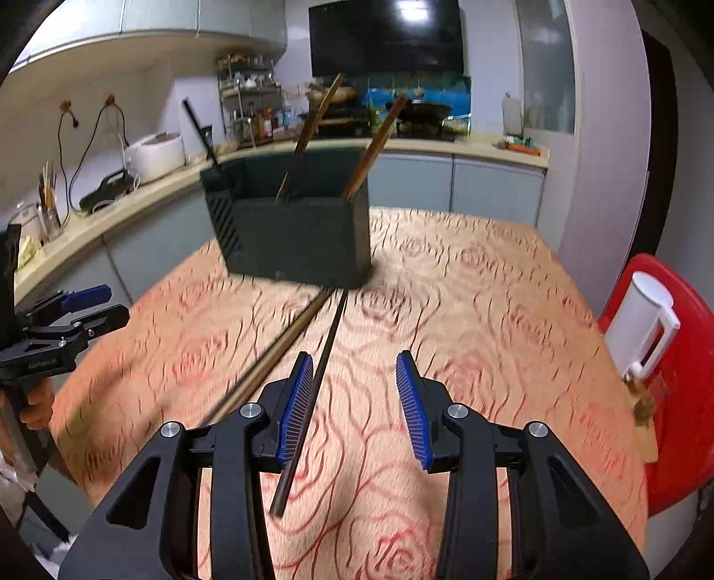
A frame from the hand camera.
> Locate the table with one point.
(469, 285)
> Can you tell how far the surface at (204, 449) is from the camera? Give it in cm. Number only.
6.3
